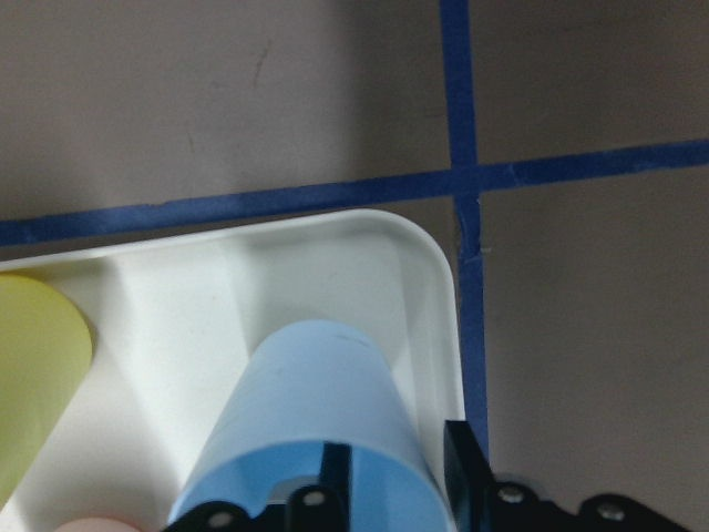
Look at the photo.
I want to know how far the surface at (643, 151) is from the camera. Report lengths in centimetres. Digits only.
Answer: 19.6
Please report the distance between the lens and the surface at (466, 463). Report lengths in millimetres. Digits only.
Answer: 129
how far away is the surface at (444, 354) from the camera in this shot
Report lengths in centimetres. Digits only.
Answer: 21.3
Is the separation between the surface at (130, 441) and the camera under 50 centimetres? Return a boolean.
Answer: true
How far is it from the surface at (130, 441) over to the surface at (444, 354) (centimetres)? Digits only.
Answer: 14.2
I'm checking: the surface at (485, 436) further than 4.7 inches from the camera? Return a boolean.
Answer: true
